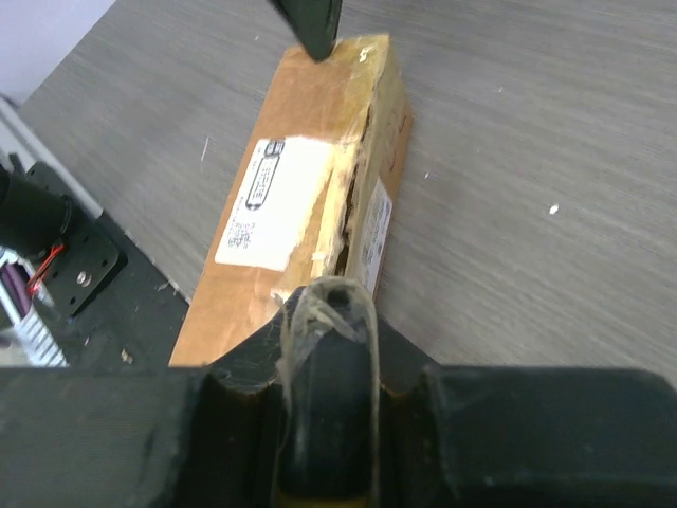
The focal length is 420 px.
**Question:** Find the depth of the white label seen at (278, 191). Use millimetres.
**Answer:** 219mm

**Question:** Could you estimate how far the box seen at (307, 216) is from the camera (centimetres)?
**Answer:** 20.6cm

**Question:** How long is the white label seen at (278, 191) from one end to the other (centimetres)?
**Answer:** 7.6cm

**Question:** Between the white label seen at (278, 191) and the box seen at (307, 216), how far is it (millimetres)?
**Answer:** 25mm

